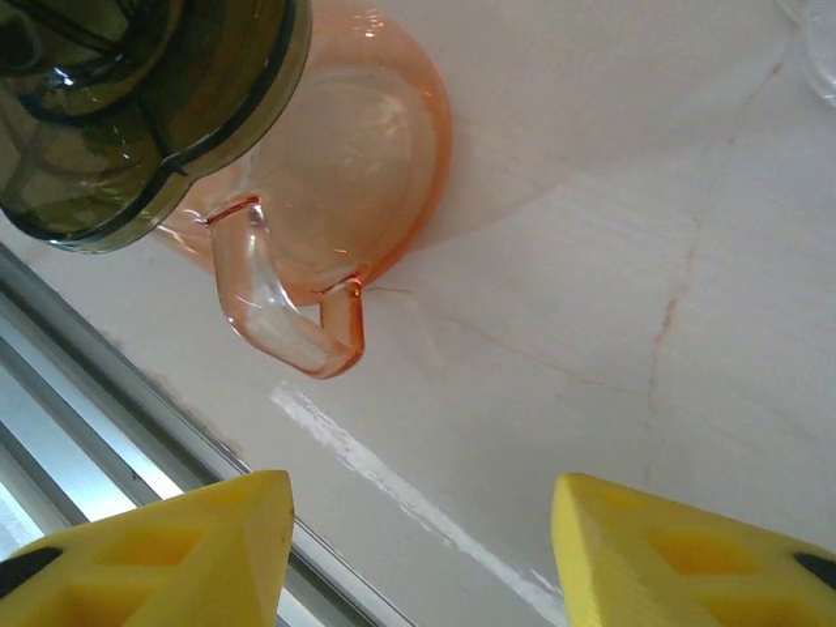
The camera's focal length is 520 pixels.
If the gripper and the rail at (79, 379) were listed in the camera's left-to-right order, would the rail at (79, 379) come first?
yes
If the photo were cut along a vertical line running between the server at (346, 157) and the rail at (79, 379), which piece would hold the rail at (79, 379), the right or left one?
left
